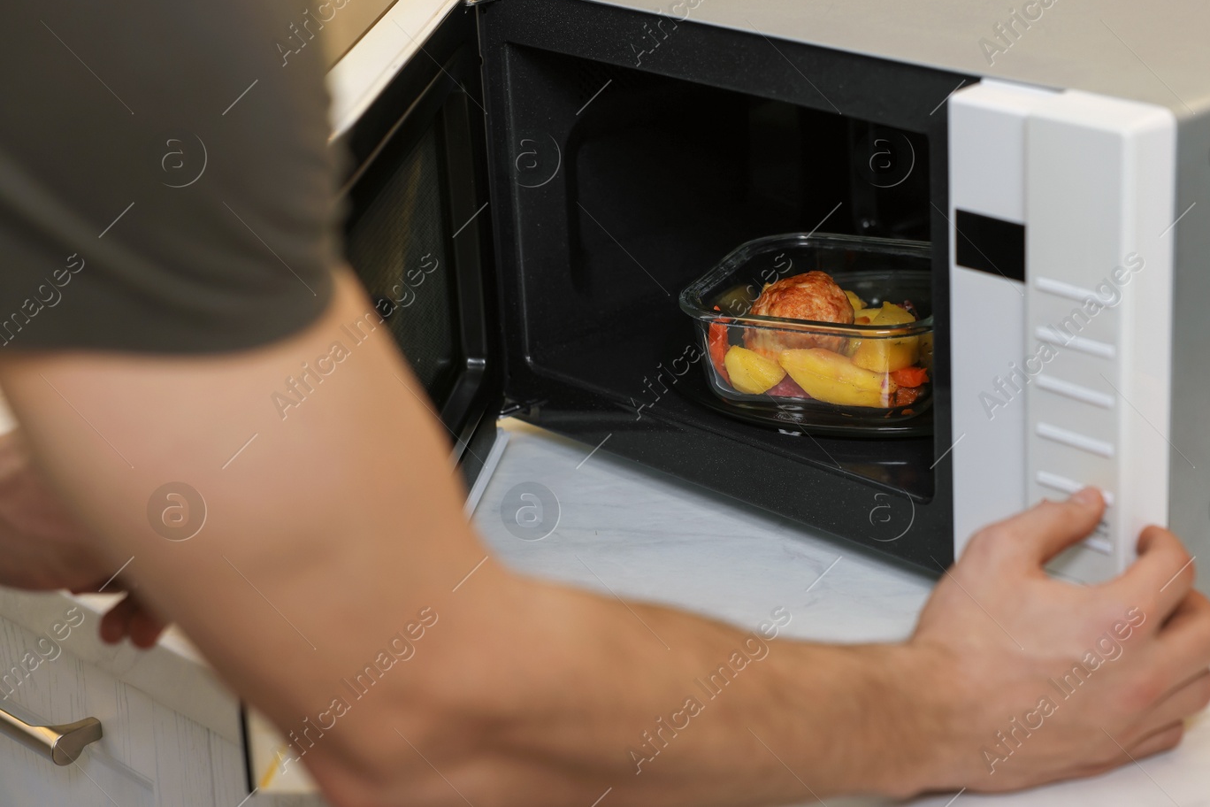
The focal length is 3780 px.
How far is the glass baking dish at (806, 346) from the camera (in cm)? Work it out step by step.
Edge pixels: (678, 301), (932, 301)
Real size ≈ 13.3 cm
Size in pixels = 932 - 678 = 254 px
Depth = focal length · real size / size in pixels = 3780 · 13.3 / 254 = 197.9 cm
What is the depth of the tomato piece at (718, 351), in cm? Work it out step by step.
Edge pixels: (720, 323), (720, 376)
Real size ≈ 2.8 cm
Size in pixels = 376 - 323 = 53 px
Depth = focal length · real size / size in pixels = 3780 · 2.8 / 53 = 199.7 cm
